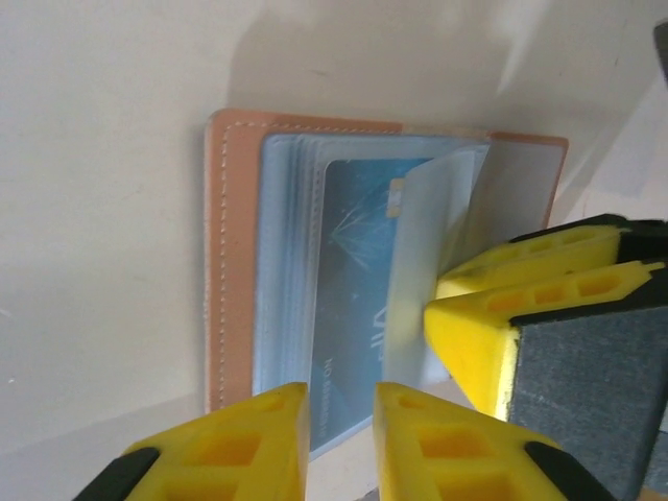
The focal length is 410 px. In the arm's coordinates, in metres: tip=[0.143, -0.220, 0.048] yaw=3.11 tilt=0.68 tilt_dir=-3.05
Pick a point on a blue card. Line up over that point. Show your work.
Blue card: pixel (355, 282)
Where the gripper would land: (284, 353)
Error right in the image ≈ 0.024 m
Error up in the image ≈ 0.016 m
Image right, in the arm's axes = (cos(yaw), sin(yaw)) = (cos(3.11), sin(3.11)) = (-1.000, 0.032)
Image up, in the arm's axes = (-sin(yaw), cos(yaw)) = (-0.032, -1.000)
Move = error right · image right + error up · image up = 0.024 · (-1.000, 0.032) + 0.016 · (-0.032, -1.000) = (-0.025, -0.015) m
Goal = tip + move = (0.143, -0.220) + (-0.025, -0.015) = (0.118, -0.235) m
Distance to move = √((-0.025)² + (-0.015)²) = 0.029 m
Already lined up (within 0.02 m)? 0.029 ≥ 0.02, so no
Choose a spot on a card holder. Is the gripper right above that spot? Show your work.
Card holder: pixel (223, 261)
Where the gripper would land: (284, 353)
Error right in the image ≈ -0.011 m
Error up in the image ≈ 0.029 m
Image right, in the arm's axes = (cos(yaw), sin(yaw)) = (cos(3.11), sin(3.11)) = (-1.000, 0.032)
Image up, in the arm's axes = (-sin(yaw), cos(yaw)) = (-0.032, -1.000)
Move = error right · image right + error up · image up = -0.011 · (-1.000, 0.032) + 0.029 · (-0.032, -1.000) = (0.010, -0.029) m
Goal = tip + move = (0.143, -0.220) + (0.010, -0.029) = (0.153, -0.249) m
Distance to move = √(0.010² + (-0.029)²) = 0.031 m
Lined up (within 0.02 m)? 0.031 ≥ 0.02, so no
